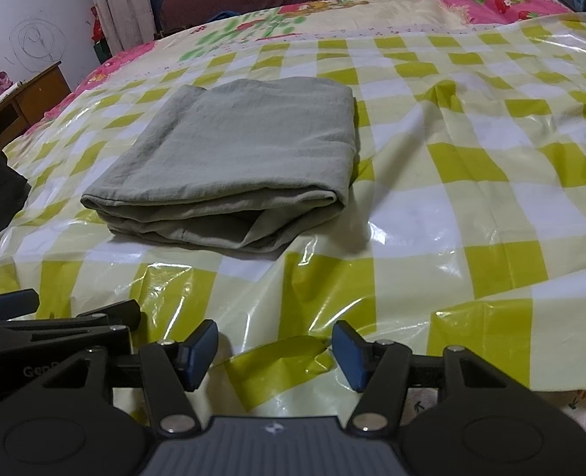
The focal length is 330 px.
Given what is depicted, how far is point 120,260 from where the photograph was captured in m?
0.204

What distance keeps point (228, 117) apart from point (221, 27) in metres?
0.910

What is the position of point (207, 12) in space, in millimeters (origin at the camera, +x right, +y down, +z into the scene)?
(-550, -1534, 1772)

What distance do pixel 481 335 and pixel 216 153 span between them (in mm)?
232

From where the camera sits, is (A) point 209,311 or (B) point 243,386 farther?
(A) point 209,311

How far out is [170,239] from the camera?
0.711ft

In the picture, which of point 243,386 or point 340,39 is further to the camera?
point 340,39

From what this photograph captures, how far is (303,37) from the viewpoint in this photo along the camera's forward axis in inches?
23.23

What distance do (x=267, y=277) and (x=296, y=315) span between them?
0.027 meters

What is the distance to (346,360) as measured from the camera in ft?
0.360

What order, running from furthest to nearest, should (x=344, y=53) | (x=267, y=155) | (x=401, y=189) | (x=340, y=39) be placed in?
(x=340, y=39) > (x=344, y=53) > (x=267, y=155) > (x=401, y=189)

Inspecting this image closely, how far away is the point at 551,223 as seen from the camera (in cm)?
16.6

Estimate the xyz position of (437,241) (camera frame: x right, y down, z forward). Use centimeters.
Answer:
(8.6, 0.1, 18.0)

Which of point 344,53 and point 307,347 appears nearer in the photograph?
point 307,347

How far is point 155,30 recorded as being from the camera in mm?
1842

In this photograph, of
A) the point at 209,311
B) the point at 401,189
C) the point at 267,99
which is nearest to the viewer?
the point at 209,311

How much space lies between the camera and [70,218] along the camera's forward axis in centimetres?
26.2

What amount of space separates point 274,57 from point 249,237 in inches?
16.89

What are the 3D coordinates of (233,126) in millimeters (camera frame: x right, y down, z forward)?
(-54, -103, 286)

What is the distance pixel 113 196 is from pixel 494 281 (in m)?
0.247

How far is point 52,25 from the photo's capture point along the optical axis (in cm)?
143.7

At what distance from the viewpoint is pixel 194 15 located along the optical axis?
1.792m
